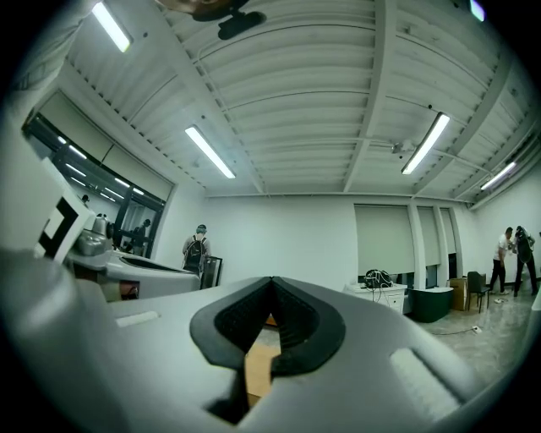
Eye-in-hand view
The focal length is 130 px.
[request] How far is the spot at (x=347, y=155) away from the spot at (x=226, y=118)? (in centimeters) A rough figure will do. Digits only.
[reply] 188
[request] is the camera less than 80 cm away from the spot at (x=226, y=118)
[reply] Nope
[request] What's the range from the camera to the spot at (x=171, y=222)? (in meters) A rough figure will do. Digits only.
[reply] 2.51
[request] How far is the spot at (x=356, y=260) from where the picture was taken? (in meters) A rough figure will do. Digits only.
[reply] 2.10
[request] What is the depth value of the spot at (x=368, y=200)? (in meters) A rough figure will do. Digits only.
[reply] 2.42
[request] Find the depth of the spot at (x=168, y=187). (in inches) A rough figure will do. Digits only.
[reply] 102
